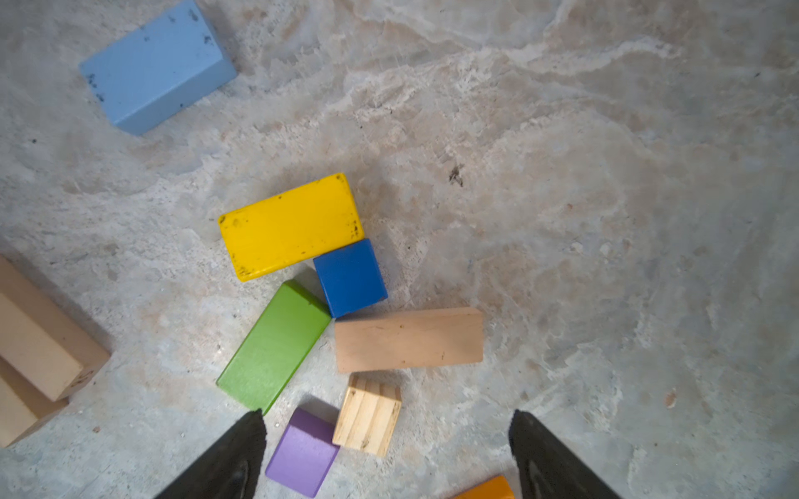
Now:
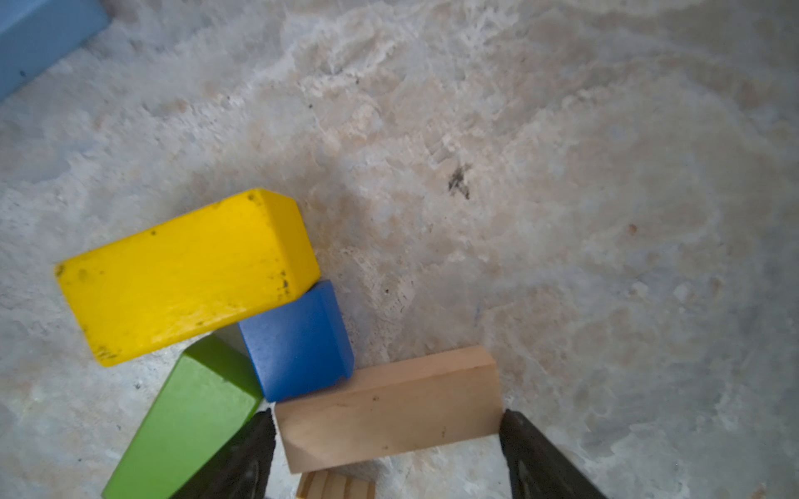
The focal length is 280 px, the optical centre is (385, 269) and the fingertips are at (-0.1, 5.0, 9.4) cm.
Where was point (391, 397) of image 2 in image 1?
[411, 326]
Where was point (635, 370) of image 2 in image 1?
[578, 304]
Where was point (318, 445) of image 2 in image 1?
[361, 353]
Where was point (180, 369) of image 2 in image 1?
[281, 294]
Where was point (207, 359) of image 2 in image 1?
[296, 288]
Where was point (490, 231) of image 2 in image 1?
[476, 207]
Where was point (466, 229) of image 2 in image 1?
[461, 206]
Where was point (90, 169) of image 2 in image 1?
[216, 165]
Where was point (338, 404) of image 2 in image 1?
[377, 327]
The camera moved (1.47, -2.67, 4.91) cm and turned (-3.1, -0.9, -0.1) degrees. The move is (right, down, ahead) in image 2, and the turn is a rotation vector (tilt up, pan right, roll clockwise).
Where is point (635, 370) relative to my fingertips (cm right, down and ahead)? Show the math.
Same point in image 1: (578, 304)
Lens distortion: small
Corrected for the turn = (578, 304) rotated by (3.1, 0.9, 0.1) degrees = (583, 289)
Parallax in y = 289 − 370 = -81 px
Pixels from centre = 289 − 269 = 20 px
Depth = (focal length × move down − pixels from centre × move ahead) ÷ parallax = (280 × (-2.67) − 20 × 4.91) ÷ (-81) = (-747.6 − 98.2) ÷ (-81) = -845.8 ÷ (-81) = 10.4 cm
Right of the camera ≈ 9.3 cm
Down from the camera ≈ 3.5 cm
Offset = (right, down, depth) − fingertips = (9.3, 3.5, 10.4) − (-0.1, 5.0, 9.4) = (9.4, -1.5, 1.0) cm
If I closed now, would that point be between the fingertips? no
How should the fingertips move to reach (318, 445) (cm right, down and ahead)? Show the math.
Same point in image 1: (361, 353)
Lens distortion: small
Corrected for the turn = (361, 353) rotated by (3.1, 0.9, 0.1) degrees = (366, 337)
Parallax in y = 337 − 445 = -108 px
Pixels from centre = 337 − 269 = 68 px
Depth = (focal length × move down − pixels from centre × move ahead) ÷ parallax = (280 × (-2.67) − 68 × 4.91) ÷ (-108) = (-747.6 − 333.88) ÷ (-108) = -1081.48 ÷ (-108) = 10.0 cm
Right of the camera ≈ -2.3 cm
Down from the camera ≈ 5.9 cm
Offset = (right, down, depth) − fingertips = (-2.3, 5.9, 10.0) − (-0.1, 5.0, 9.4) = (-2.2, 0.9, 0.6) cm
If I closed now, would that point be between the fingertips? maybe
